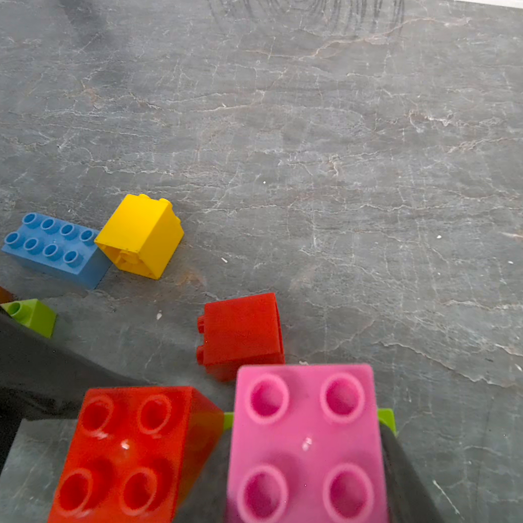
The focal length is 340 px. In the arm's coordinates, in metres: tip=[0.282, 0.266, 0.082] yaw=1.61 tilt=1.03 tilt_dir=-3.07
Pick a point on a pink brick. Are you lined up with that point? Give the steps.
Pink brick: pixel (303, 448)
Where the gripper would land if lowered vertically: (306, 444)
Error right in the picture ~ 0.001 m
Error up in the picture ~ -0.003 m
Picture right, in the arm's axes = (cos(yaw), sin(yaw)) = (cos(1.61), sin(1.61)) = (-0.039, 0.999)
Picture up, in the arm's axes = (-sin(yaw), cos(yaw)) = (-0.999, -0.039)
Move = error right * picture right + error up * picture up = 0.001 * (-0.039, 0.999) + (-0.003) * (-0.999, -0.039) = (0.003, 0.001) m
Target = tip + move = (0.282, 0.266) + (0.003, 0.001) = (0.285, 0.267) m
Length of the move = sqrt(0.003**2 + 0.001**2) = 0.003 m
Lined up (within 0.02 m)? 0.003 < 0.02, so yes
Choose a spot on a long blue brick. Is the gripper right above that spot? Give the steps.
Long blue brick: pixel (53, 246)
Where the gripper would land if lowered vertically: (306, 444)
Error right in the picture ~ -0.170 m
Error up in the picture ~ 0.112 m
Picture right, in the arm's axes = (cos(yaw), sin(yaw)) = (cos(1.61), sin(1.61)) = (-0.039, 0.999)
Picture up, in the arm's axes = (-sin(yaw), cos(yaw)) = (-0.999, -0.039)
Move = error right * picture right + error up * picture up = -0.170 * (-0.039, 0.999) + 0.112 * (-0.999, -0.039) = (-0.105, -0.174) m
Target = tip + move = (0.282, 0.266) + (-0.105, -0.174) = (0.177, 0.092) m
Length of the move = sqrt((-0.105)**2 + (-0.174)**2) = 0.203 m
Lined up (within 0.02 m)? 0.203 >= 0.02, so no
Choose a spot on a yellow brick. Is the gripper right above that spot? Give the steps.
Yellow brick: pixel (140, 236)
Where the gripper would land if lowered vertically: (306, 444)
Error right in the picture ~ -0.108 m
Error up in the picture ~ 0.110 m
Picture right, in the arm's axes = (cos(yaw), sin(yaw)) = (cos(1.61), sin(1.61)) = (-0.039, 0.999)
Picture up, in the arm's axes = (-sin(yaw), cos(yaw)) = (-0.999, -0.039)
Move = error right * picture right + error up * picture up = -0.108 * (-0.039, 0.999) + 0.110 * (-0.999, -0.039) = (-0.106, -0.112) m
Target = tip + move = (0.282, 0.266) + (-0.106, -0.112) = (0.176, 0.154) m
Length of the move = sqrt((-0.106)**2 + (-0.112)**2) = 0.154 m
Lined up (within 0.02 m)? 0.154 >= 0.02, so no
